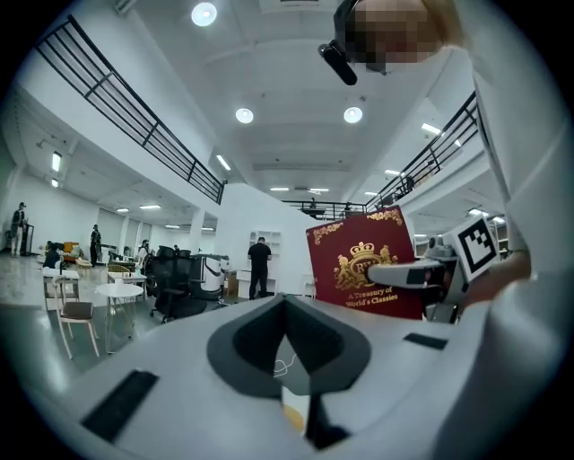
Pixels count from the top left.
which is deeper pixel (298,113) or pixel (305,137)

Pixel (305,137)

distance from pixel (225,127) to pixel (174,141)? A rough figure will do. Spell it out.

Two hundred thirty-eight centimetres

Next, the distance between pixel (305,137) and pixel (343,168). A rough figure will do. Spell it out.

Two hundred eighty-two centimetres

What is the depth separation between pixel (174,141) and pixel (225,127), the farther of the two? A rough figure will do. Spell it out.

One hundred sixty-six centimetres

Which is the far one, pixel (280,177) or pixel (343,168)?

Pixel (280,177)

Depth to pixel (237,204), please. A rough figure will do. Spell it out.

Four hundred thirty-four centimetres

